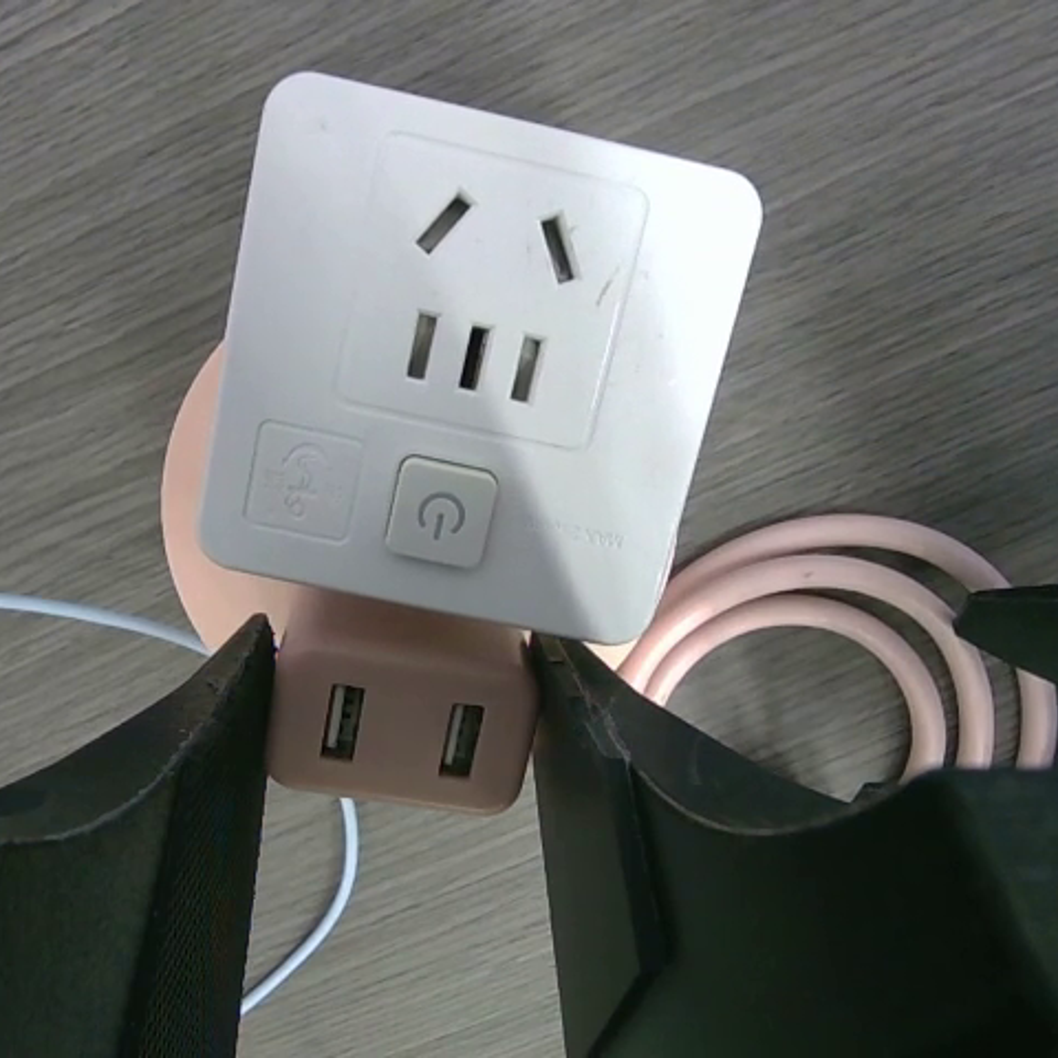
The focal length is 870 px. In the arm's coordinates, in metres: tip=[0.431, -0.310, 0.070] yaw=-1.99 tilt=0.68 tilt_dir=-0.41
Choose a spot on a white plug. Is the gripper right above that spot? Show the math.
White plug: pixel (486, 307)
Going straight down, the gripper lands at: (412, 639)
Offset right in the picture ≈ 0.009 m
Offset up in the picture ≈ 0.052 m
Picture right, in the arm's axes = (cos(yaw), sin(yaw)) = (cos(-1.99), sin(-1.99)) = (-0.407, -0.913)
Picture up, in the arm's axes = (-sin(yaw), cos(yaw)) = (0.913, -0.407)
Move = offset right × picture right + offset up × picture up = 0.009 × (-0.407, -0.913) + 0.052 × (0.913, -0.407) = (0.044, -0.029) m
Target = tip + move = (0.431, -0.310) + (0.044, -0.029) = (0.475, -0.339) m
Length of the move = √(0.044² + (-0.029)²) = 0.053 m
Lined up (within 0.02 m)? 0.053 ≥ 0.02, so no
